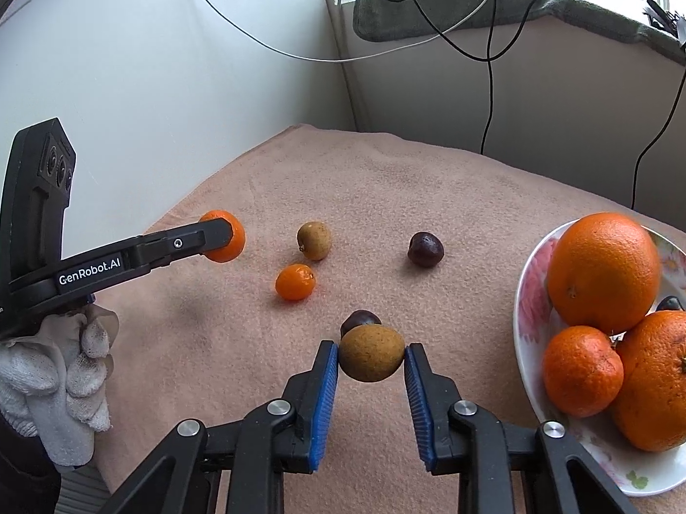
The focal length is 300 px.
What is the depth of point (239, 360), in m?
0.179
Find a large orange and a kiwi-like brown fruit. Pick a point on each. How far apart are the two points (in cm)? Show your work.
Large orange: pixel (604, 263), depth ≈ 10.0 cm
Kiwi-like brown fruit: pixel (369, 349), depth ≈ 11.4 cm
Difference across the image ≈ 10.8 cm
Depth difference = 11.4 - 10.0 = 1.4 cm
Distance = √(difference across the image² + depth difference²) = √(10.8² + 1.4²) = 10.9 cm
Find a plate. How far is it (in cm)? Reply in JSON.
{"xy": [537, 313], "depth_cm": 14.0}
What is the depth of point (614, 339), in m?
0.100
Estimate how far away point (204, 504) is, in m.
0.050
